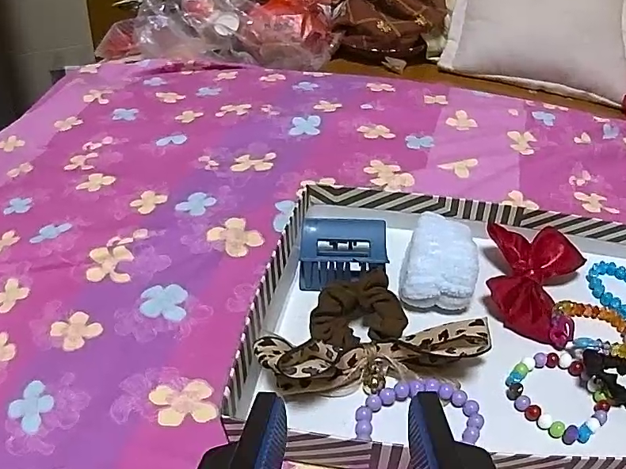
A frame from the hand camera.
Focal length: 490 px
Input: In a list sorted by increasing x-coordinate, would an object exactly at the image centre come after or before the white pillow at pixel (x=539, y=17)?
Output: before
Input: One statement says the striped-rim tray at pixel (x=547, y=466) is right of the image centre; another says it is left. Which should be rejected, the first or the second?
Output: the second
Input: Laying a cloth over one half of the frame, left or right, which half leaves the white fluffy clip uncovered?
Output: left
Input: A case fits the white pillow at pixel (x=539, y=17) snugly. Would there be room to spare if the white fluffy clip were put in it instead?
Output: yes
